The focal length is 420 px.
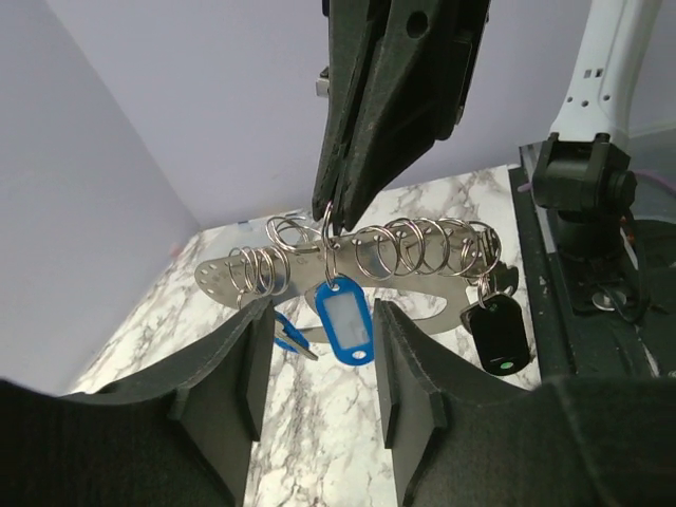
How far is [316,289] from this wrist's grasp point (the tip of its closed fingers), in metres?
0.032

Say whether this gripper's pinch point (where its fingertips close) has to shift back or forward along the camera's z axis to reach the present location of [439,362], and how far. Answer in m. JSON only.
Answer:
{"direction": "back", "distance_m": 0.062}

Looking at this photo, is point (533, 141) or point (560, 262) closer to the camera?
point (560, 262)

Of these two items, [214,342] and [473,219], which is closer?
[214,342]

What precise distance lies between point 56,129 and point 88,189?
11.2 cm

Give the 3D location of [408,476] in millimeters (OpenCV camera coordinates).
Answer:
(14, 45, 85)

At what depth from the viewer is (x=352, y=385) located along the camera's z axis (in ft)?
1.550

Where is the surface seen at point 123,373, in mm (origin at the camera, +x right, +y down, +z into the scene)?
(-348, 183, 654)

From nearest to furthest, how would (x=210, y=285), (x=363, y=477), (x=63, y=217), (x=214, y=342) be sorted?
(x=214, y=342)
(x=210, y=285)
(x=363, y=477)
(x=63, y=217)

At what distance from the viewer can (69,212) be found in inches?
28.55

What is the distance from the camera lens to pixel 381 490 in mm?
368

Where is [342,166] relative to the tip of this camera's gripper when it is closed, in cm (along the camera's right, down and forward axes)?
(0.7, -5.5, 1.5)

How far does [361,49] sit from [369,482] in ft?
1.184

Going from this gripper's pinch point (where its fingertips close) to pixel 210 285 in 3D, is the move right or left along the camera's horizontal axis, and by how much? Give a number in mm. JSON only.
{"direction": "left", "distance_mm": 59}

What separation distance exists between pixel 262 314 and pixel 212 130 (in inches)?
31.77

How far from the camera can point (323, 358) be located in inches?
20.54

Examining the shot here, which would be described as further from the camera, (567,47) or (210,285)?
(567,47)

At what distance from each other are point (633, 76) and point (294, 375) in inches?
19.02

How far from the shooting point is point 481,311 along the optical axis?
161 mm

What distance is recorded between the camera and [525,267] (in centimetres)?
52.4

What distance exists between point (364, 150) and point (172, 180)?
899mm

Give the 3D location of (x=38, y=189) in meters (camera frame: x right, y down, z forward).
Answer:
(-0.505, -0.115, 0.682)

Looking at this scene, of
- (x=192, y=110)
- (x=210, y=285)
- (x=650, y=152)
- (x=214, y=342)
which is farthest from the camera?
(x=192, y=110)

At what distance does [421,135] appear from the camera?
0.657 ft

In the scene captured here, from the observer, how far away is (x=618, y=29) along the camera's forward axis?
0.379 meters

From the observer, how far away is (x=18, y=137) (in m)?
0.661

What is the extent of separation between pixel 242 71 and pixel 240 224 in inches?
12.08
